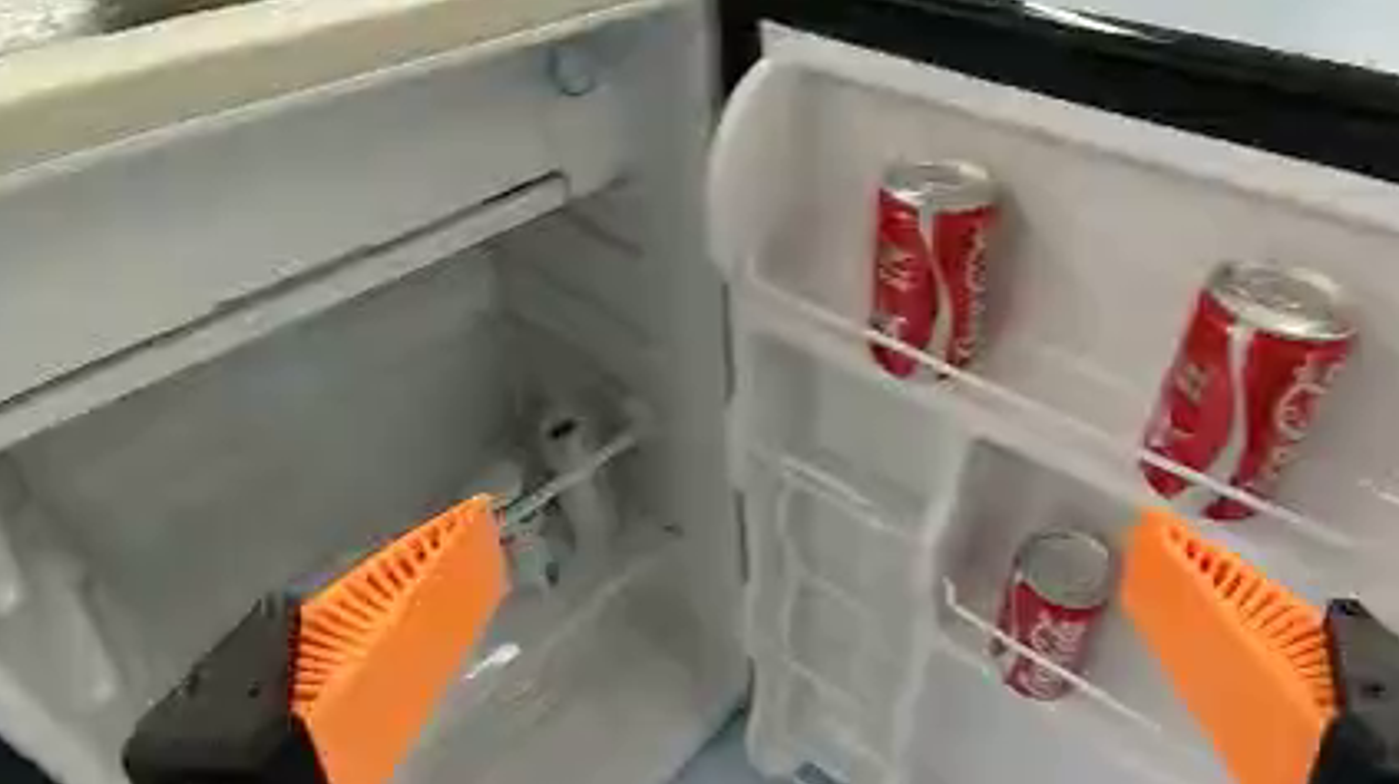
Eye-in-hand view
1. Is it the red can near (1271, 332) or the fridge near (133, 315) that's closer to the camera?
red can
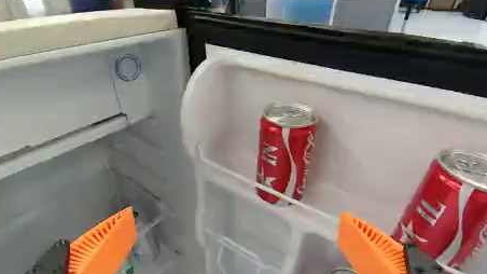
2. Is it the red can near (288, 124) or the fridge near (37, 126) that's closer to the camera?
red can
